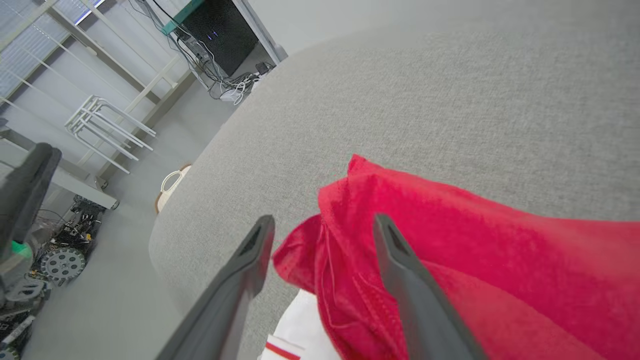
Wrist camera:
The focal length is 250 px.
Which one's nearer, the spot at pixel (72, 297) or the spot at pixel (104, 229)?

The spot at pixel (72, 297).

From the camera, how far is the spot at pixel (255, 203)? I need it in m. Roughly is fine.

Approx. 0.3 m.

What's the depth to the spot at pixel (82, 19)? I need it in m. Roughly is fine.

Approx. 2.0 m.

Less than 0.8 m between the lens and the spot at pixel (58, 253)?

No.

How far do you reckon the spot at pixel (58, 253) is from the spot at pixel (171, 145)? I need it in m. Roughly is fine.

Approx. 1.0 m.

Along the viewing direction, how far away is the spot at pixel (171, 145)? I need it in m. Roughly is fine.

Approx. 1.9 m.

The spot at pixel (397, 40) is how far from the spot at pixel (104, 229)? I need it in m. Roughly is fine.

Approx. 2.3 m.

